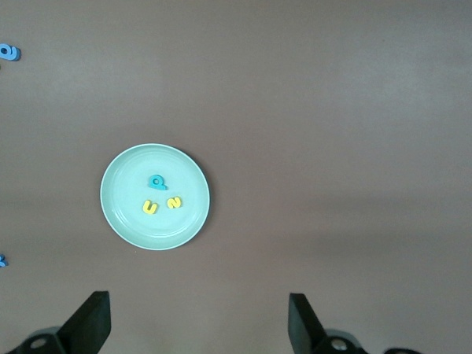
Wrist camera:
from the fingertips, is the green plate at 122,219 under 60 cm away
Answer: Yes
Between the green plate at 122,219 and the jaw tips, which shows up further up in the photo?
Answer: The green plate at 122,219
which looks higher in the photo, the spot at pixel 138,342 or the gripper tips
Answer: The gripper tips
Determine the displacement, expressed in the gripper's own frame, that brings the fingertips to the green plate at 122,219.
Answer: Left: 17.5 cm, down: 4.6 cm, forward: 41.1 cm
